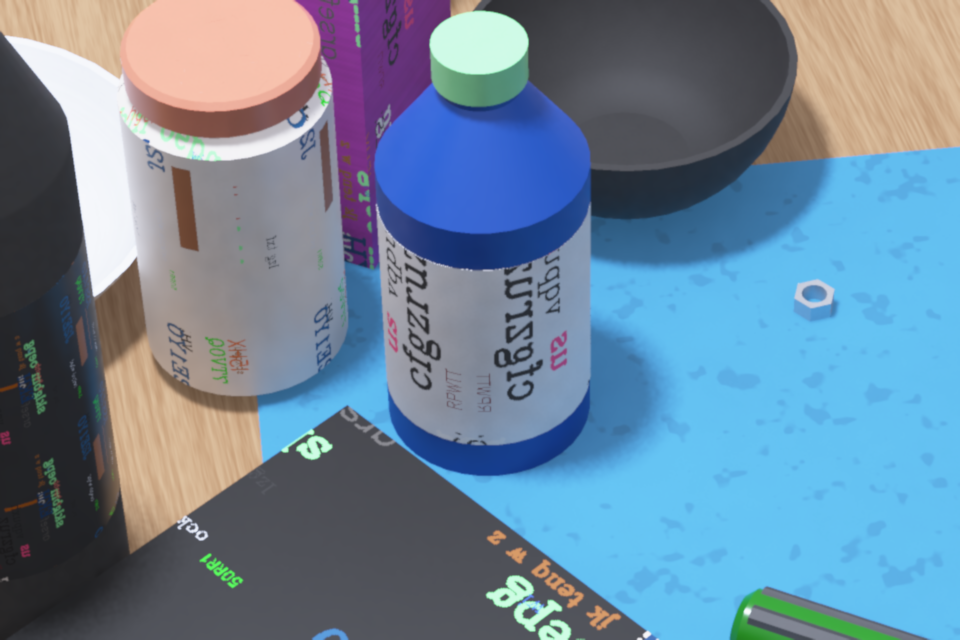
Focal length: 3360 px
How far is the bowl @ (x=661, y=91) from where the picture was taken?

124 cm.

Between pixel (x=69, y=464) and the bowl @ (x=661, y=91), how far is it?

32 cm.

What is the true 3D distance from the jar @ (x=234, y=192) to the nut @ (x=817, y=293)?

22 cm.

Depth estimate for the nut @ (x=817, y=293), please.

117 cm.

